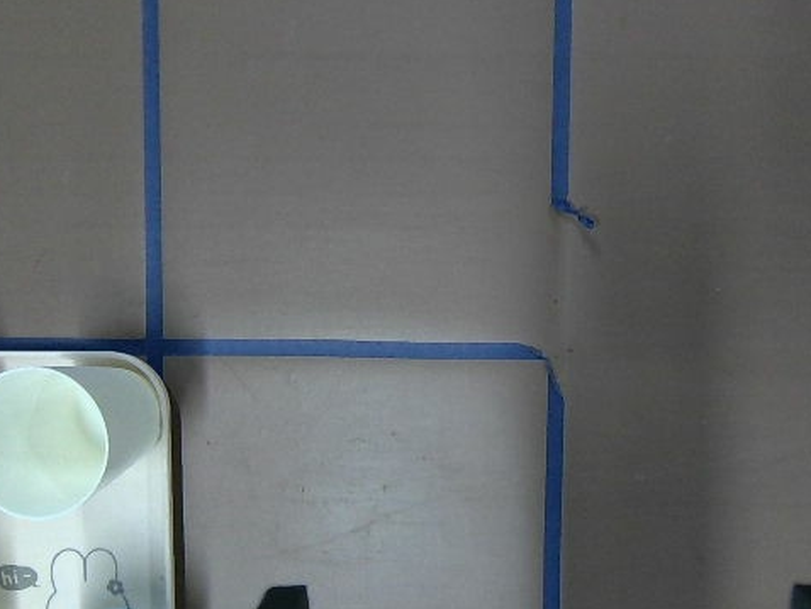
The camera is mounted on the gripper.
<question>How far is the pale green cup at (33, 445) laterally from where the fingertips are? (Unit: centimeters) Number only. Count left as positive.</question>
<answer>27.5</answer>
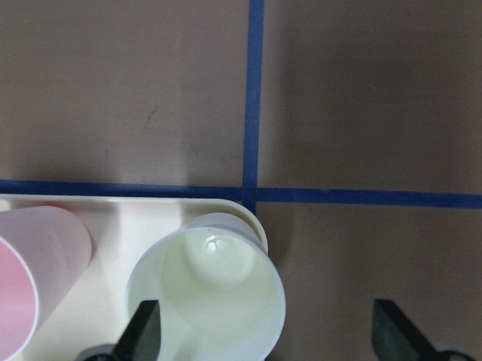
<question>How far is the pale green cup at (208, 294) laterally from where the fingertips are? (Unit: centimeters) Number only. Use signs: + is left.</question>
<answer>3.8</answer>
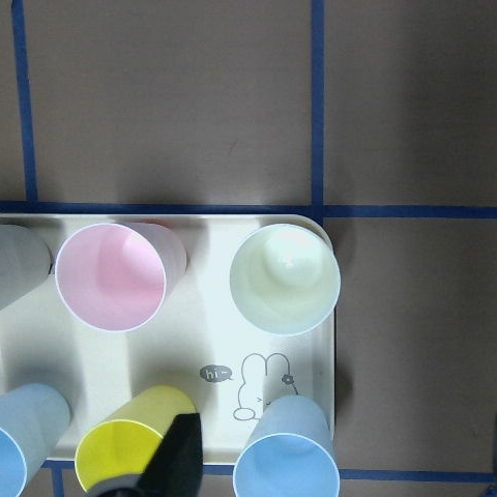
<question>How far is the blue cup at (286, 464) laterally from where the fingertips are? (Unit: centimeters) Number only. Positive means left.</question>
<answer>3.9</answer>
